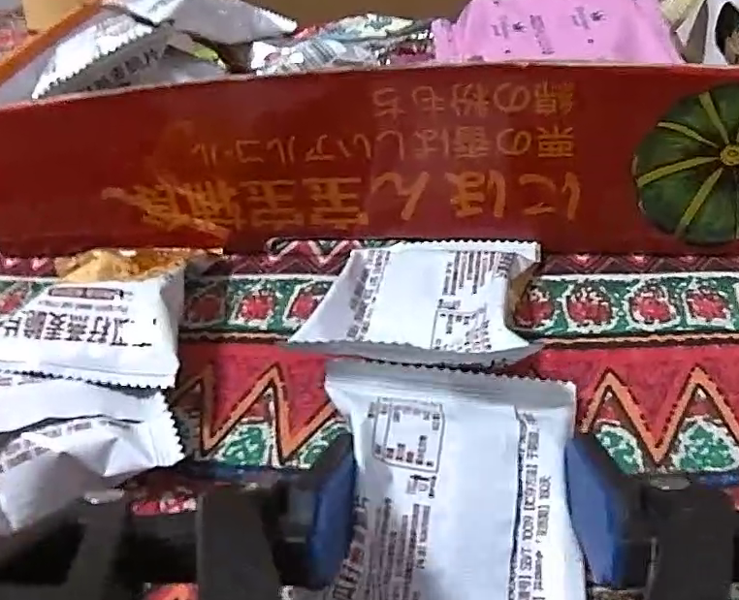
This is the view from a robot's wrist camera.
| farther from viewpoint point [707, 564] vs point [371, 421] | point [371, 421] |
| farther from viewpoint point [253, 47] vs point [499, 452] | point [253, 47] |
| farther from viewpoint point [492, 482] vs point [64, 452] | point [64, 452] |
| point [41, 187] depth | 255 millimetres |
